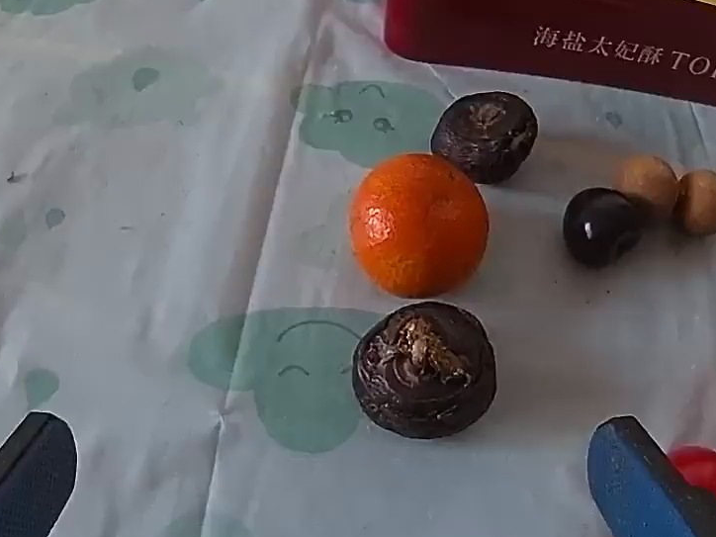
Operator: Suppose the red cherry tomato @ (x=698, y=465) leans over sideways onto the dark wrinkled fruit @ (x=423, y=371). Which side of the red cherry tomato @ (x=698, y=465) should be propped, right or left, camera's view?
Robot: left
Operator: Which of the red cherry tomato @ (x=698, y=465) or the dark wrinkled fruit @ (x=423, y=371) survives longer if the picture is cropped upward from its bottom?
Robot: the dark wrinkled fruit
